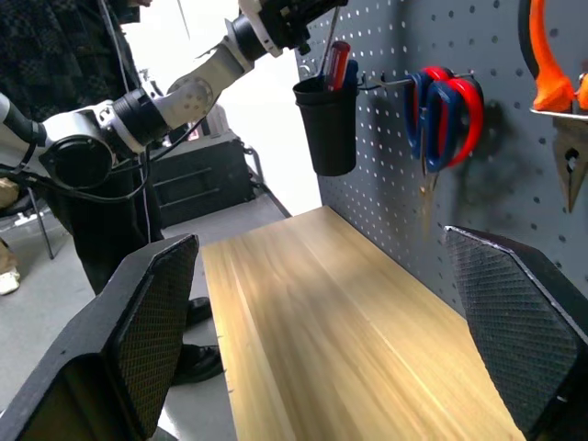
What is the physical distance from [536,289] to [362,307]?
42.8 centimetres

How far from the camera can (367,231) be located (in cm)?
62.7

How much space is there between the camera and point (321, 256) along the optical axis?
612 mm

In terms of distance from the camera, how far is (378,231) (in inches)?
23.26

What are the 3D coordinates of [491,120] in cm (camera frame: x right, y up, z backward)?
(17.5, 8.6, -30.7)

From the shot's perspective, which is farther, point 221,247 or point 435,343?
point 221,247

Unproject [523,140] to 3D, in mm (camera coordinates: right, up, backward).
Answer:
(188, 64, -285)

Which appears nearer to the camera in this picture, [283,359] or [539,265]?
[539,265]

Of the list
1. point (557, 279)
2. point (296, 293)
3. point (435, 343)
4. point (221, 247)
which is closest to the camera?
point (557, 279)

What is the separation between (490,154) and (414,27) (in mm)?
154

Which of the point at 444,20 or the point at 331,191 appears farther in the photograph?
the point at 331,191

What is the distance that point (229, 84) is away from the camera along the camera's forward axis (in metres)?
0.388

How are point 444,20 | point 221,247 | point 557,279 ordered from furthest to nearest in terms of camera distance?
1. point 221,247
2. point 444,20
3. point 557,279

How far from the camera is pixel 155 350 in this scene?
0.071 meters

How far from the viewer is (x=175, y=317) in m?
0.082

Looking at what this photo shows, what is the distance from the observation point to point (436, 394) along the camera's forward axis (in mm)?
342

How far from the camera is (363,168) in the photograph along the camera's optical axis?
565 millimetres

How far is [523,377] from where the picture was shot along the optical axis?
0.070 meters

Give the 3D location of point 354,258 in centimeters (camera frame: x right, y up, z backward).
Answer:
(10.7, -6.1, -58.3)

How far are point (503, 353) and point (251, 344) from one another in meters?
0.416

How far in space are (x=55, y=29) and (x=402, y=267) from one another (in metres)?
0.824

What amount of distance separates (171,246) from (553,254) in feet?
1.067

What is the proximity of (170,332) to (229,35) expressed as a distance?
0.356m
